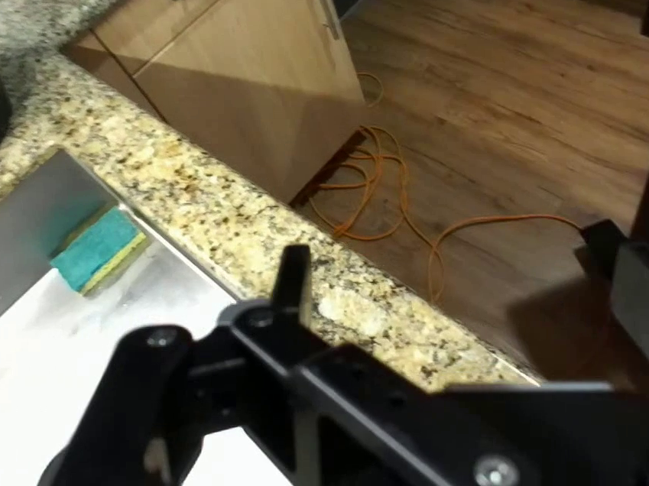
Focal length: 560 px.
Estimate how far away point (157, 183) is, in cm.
61.4
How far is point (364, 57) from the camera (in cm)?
183.6
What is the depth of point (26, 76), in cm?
77.8
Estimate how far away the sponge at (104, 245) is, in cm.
72.7
